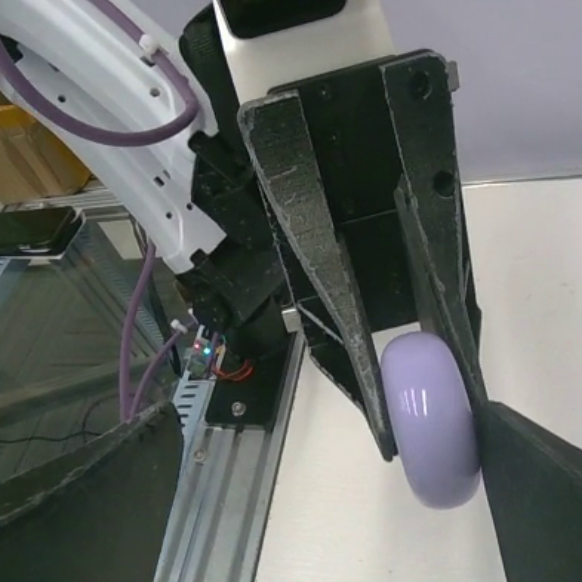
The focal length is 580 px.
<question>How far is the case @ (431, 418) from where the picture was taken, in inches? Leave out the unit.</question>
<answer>5.5</answer>
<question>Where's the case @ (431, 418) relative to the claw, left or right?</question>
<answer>right</answer>
